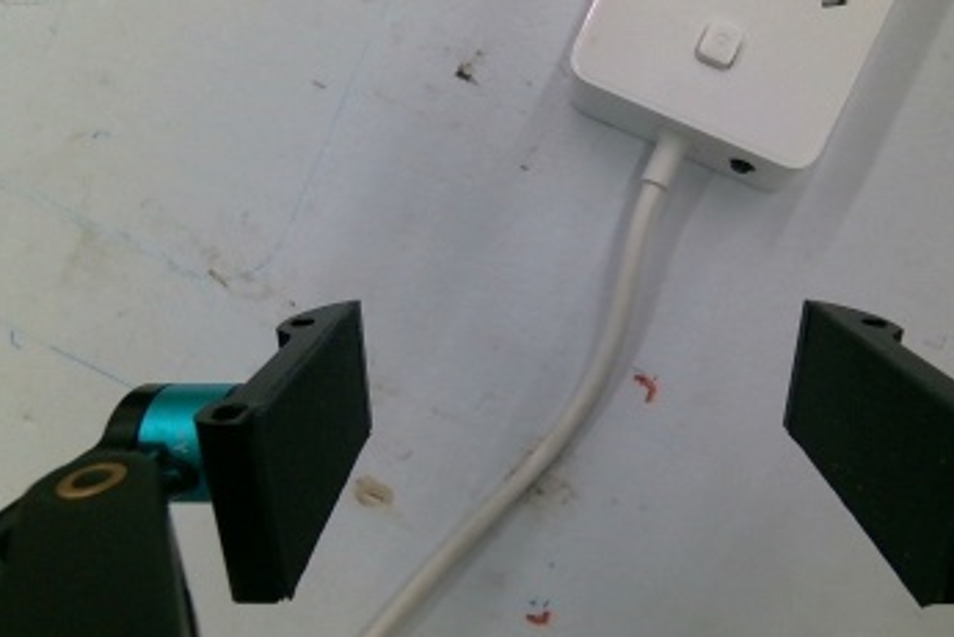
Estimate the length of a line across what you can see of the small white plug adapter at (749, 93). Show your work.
Physical size ≈ 8.5 cm
Edge pixels: (577, 93), (847, 93)
Size in pixels = 847 − 577 = 270 px
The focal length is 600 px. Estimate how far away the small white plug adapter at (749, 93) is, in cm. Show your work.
Depth = focal length × physical size ÷ size in pixels = 600 × 8.5 ÷ 270 = 18.9 cm
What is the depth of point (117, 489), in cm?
6.3
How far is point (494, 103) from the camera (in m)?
0.23
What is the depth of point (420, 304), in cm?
22.9
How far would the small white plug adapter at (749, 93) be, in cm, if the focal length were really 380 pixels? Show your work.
Depth = focal length × physical size ÷ size in pixels = 380 × 8.5 ÷ 270 = 12.0 cm
